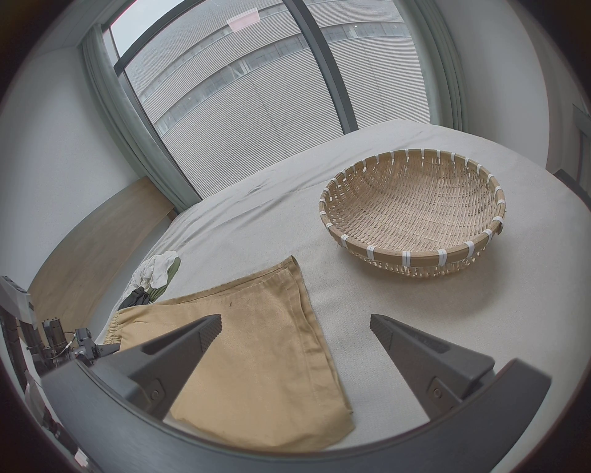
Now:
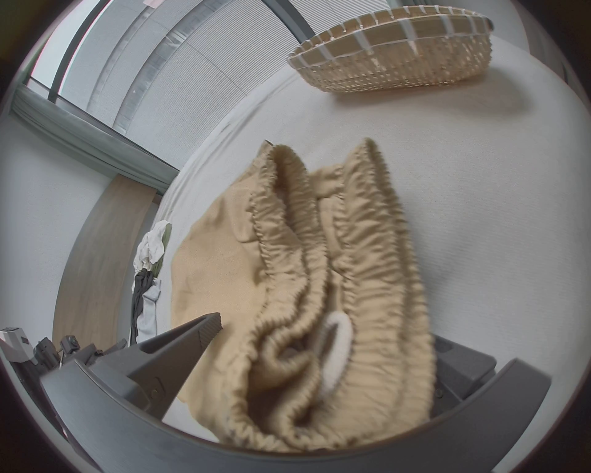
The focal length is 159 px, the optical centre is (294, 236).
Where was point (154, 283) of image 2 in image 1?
[149, 307]
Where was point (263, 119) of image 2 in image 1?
[288, 216]
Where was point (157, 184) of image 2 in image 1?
[176, 201]
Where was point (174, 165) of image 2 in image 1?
[197, 191]
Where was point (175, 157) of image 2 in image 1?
[202, 183]
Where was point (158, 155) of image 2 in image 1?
[187, 177]
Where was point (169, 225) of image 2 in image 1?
[178, 260]
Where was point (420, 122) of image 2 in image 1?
[389, 308]
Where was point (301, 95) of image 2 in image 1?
hidden
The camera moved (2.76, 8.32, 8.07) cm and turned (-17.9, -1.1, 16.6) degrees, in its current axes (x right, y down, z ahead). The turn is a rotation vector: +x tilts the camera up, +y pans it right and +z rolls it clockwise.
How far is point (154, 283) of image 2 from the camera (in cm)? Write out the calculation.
Same point in image 1: (149, 307)
Lens distortion: too large to triangulate
Depth ~ 36.5 cm
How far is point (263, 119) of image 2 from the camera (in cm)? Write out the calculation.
Same point in image 1: (288, 216)
Lens distortion: too large to triangulate
Depth ~ 29.2 cm
